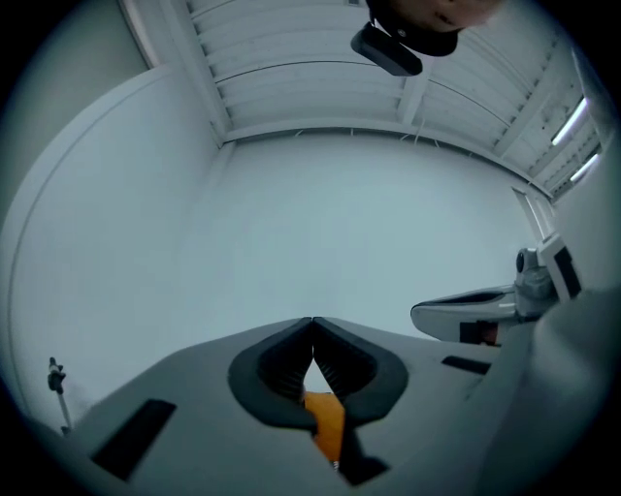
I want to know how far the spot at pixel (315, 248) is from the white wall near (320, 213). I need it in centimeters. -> 21.2 cm
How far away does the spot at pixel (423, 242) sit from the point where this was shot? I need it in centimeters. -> 71.1 cm
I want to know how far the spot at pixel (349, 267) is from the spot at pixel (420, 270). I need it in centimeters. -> 38.7 cm
